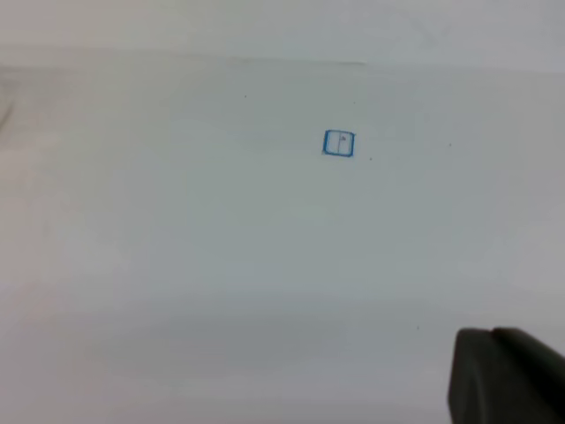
Prompt: closest to cam between the surface at <49, 358> and the surface at <393, 19>? Answer in a sentence.
Response: Comparing the surface at <49, 358> and the surface at <393, 19>, the smaller distance from the camera belongs to the surface at <49, 358>.

Prompt: How far back from the lens is the surface at <517, 278>? Answer in a sentence.
Response: Relative to the camera, the surface at <517, 278> sits at a depth of 0.346 metres.

Prompt: What distance is there between the surface at <393, 19> and the surface at <523, 230>? Answer in a sentence.
Response: The vector from the surface at <393, 19> to the surface at <523, 230> has a length of 0.258 metres.

Prompt: What is the range offset of the surface at <219, 116> behind the surface at <523, 230>? Answer in a sentence.
Response: Seen from the camera, the surface at <219, 116> lies further off than the surface at <523, 230> by about 0.071 metres.

